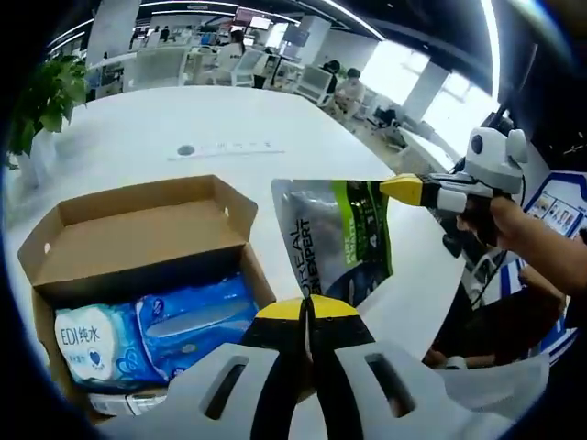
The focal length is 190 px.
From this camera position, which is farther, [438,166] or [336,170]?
[438,166]

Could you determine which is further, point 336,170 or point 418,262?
point 336,170

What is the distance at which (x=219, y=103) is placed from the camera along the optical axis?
577 millimetres

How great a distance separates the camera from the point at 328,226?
5.39 inches

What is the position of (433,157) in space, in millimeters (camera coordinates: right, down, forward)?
(1330, -559, 1587)

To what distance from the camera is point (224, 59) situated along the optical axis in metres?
1.765

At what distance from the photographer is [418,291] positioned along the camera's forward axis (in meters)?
0.331

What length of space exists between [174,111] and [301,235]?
61.4 cm

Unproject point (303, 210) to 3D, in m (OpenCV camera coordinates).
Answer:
(0.001, -0.001, 0.122)

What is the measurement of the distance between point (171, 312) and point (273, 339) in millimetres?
129

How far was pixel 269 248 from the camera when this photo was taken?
286 millimetres

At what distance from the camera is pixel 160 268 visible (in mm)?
135

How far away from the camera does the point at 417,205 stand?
6.95 inches

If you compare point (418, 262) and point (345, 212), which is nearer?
point (345, 212)

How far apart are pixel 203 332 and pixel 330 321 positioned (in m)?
0.124

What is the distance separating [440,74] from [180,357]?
565.6cm

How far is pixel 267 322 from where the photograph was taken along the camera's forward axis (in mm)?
79

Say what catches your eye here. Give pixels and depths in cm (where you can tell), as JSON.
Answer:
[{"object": "open shoe box", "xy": [138, 229]}, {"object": "grey-and-green foil pouch", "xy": [337, 240], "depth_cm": 14.4}]
